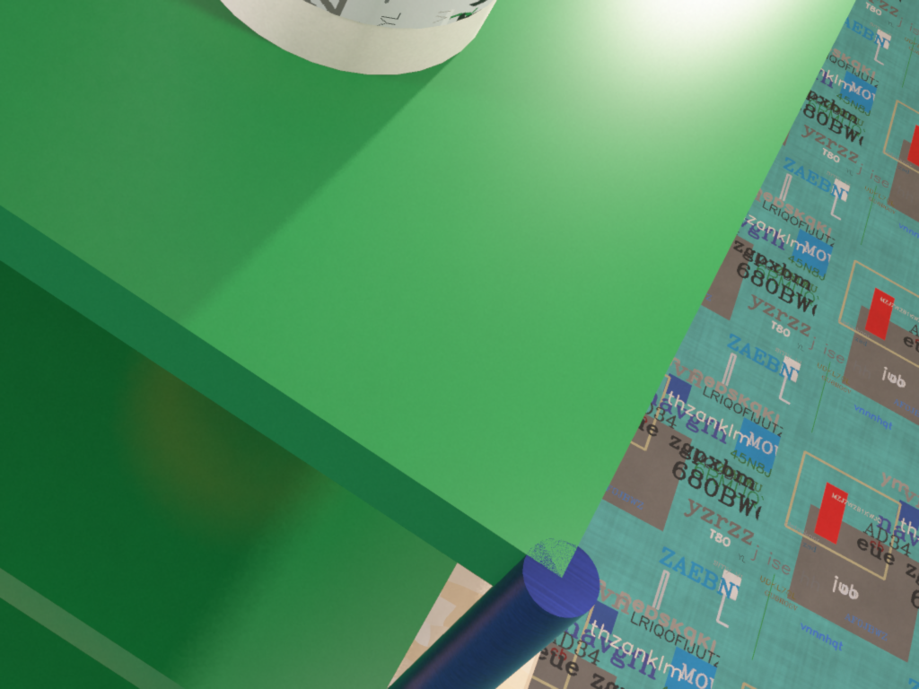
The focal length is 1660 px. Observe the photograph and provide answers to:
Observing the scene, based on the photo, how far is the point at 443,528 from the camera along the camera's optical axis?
0.302m

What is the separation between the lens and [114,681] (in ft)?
1.769

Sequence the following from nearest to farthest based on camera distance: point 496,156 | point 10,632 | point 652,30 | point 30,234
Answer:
point 30,234, point 496,156, point 652,30, point 10,632

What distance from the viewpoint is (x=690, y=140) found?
36.2cm

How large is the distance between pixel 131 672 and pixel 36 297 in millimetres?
103

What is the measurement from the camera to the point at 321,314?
305mm

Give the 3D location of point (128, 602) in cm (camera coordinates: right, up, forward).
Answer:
(-8.2, -6.4, 40.9)

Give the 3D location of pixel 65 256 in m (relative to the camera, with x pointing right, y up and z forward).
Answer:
(-0.070, 0.016, 0.293)

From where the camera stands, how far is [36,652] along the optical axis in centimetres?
53.5

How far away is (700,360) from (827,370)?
0.554 feet

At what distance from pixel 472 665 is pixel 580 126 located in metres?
0.115

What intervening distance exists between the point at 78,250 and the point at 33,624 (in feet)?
0.912

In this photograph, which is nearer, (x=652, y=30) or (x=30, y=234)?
(x=30, y=234)

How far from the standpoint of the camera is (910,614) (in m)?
1.801

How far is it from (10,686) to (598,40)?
29.4cm

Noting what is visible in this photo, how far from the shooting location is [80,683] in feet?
1.755

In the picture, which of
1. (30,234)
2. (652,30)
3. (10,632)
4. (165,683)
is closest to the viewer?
(30,234)

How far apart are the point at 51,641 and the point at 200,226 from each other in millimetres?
275

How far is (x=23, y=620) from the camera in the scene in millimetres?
538

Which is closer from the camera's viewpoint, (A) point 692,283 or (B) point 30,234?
(B) point 30,234

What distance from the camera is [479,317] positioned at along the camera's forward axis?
318 millimetres

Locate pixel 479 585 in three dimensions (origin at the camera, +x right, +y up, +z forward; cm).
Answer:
(0.8, -9.1, 62.4)

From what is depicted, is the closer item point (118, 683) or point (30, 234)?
point (30, 234)
